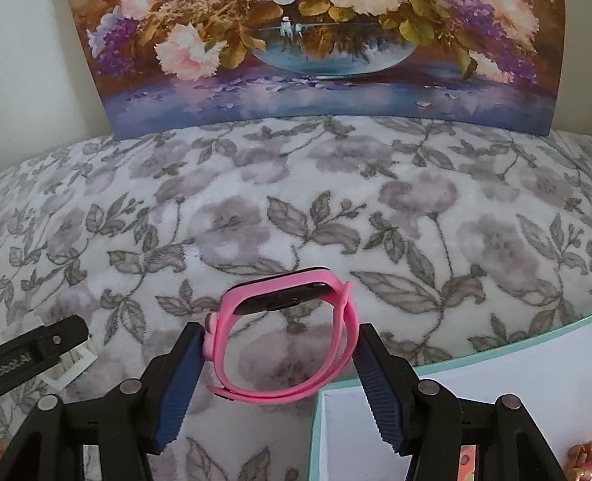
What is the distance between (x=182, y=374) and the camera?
80 millimetres

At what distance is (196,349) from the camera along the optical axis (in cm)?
9.7

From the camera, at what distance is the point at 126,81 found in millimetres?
300

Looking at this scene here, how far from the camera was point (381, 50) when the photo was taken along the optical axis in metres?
0.255

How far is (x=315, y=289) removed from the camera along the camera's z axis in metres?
0.116

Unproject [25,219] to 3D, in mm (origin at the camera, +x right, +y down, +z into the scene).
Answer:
(-385, -34, 300)

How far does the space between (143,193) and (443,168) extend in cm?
29.5

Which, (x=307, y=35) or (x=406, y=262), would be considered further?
(x=307, y=35)

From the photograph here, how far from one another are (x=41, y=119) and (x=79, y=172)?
0.800 feet

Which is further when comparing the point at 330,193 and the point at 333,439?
the point at 330,193

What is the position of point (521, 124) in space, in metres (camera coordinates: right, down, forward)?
(0.277, -0.142, 0.271)

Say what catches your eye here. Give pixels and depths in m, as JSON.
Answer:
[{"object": "pink watch", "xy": [285, 334], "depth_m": 0.178}, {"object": "flower painting", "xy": [310, 11], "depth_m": 0.236}, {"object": "mint-edged white box", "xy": [486, 369], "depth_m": 0.142}, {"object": "clip", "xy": [73, 366], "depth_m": 0.171}]

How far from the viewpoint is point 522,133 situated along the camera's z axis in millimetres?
278

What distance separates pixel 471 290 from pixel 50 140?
0.697 meters

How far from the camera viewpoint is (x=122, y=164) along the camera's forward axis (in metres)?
0.321

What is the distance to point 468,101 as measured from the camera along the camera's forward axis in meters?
0.272

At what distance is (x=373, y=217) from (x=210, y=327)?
156 millimetres

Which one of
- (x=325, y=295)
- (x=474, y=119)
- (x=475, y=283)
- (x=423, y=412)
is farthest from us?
(x=474, y=119)
